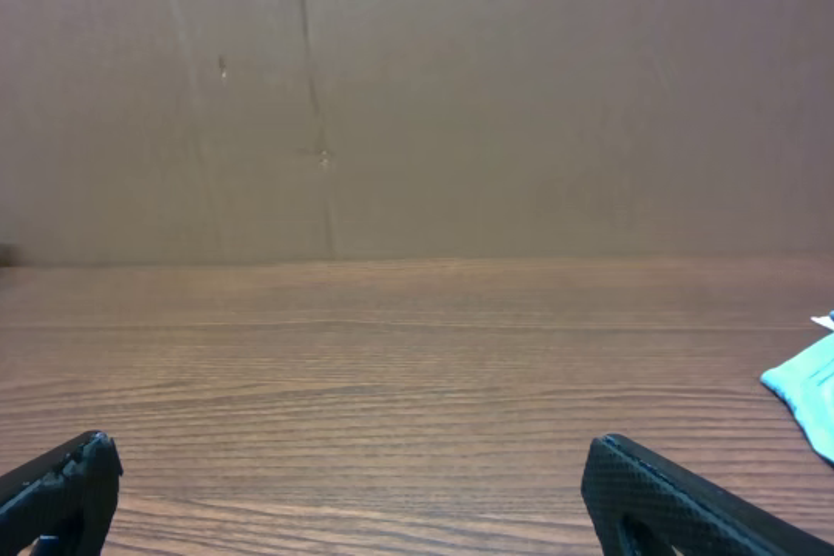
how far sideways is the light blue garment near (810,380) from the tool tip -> right 32.7 cm
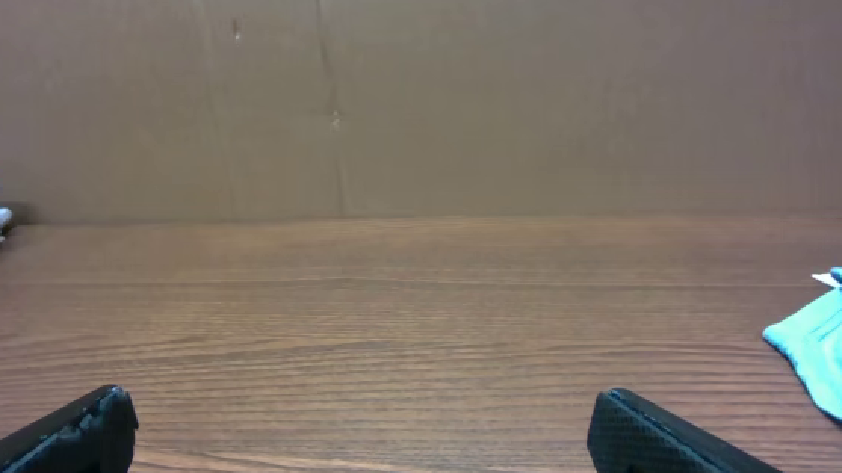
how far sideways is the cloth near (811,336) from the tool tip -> right 32.7 cm
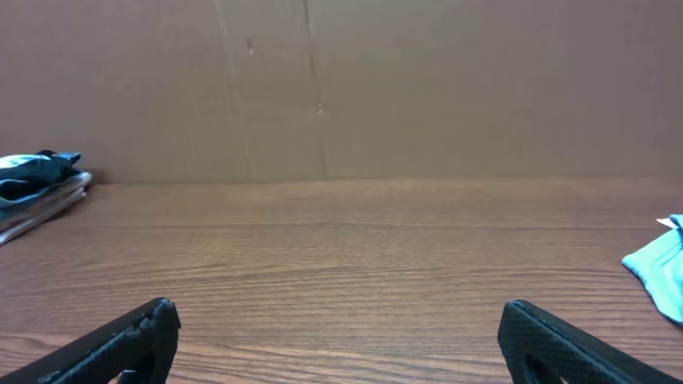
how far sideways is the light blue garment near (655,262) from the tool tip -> right 32.7 cm
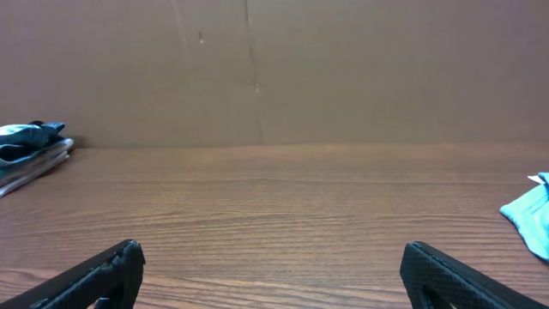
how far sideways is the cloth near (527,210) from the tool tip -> right 32.8 cm
